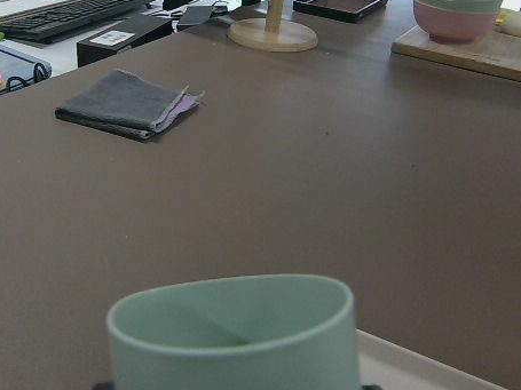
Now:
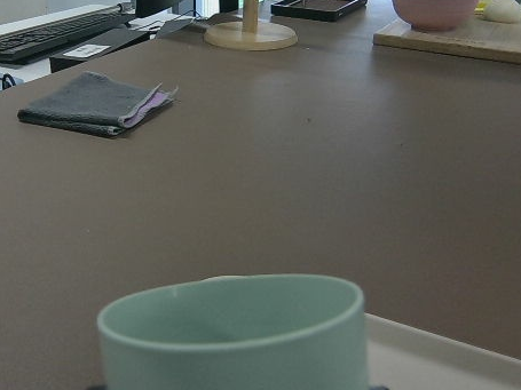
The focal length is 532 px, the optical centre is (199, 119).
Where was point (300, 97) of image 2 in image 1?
[319, 108]
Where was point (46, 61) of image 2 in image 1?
[71, 42]
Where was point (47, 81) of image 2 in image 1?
[80, 76]
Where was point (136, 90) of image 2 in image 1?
[165, 92]
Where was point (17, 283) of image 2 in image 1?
[67, 285]
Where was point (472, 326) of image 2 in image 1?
[464, 353]
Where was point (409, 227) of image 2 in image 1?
[415, 252]
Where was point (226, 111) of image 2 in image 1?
[249, 119]
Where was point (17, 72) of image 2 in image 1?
[43, 53]
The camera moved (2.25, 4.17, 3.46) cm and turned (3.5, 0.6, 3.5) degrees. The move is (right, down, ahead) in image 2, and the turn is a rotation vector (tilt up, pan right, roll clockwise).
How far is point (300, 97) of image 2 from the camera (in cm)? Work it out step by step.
Same point in image 1: (319, 108)
Lens distortion: small
With the camera's turn undone = (319, 108) rotated by (-3.5, -0.6, -3.5) degrees = (313, 133)
Shift in y = 133 − 97 = 36 px
Pixels from centre = 133 − 119 = 14 px
Depth = (focal length × move down − pixels from centre × move ahead) ÷ shift = (532 × 4.17 − 14 × 3.46) ÷ 36 = (2218.44 − 48.44) ÷ 36 = 2170 ÷ 36 = 60.3 cm
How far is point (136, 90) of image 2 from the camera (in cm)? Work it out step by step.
Same point in image 1: (165, 92)
Lens distortion: small
With the camera's turn undone = (165, 92) rotated by (-3.5, -0.6, -3.5) degrees = (159, 127)
Shift in y = 127 − 90 = 37 px
Pixels from centre = 127 − 119 = 8 px
Depth = (focal length × move down − pixels from centre × move ahead) ÷ shift = (532 × 4.17 − 8 × 3.46) ÷ 37 = (2218.44 − 27.68) ÷ 37 = 2190.76 ÷ 37 = 59.2 cm
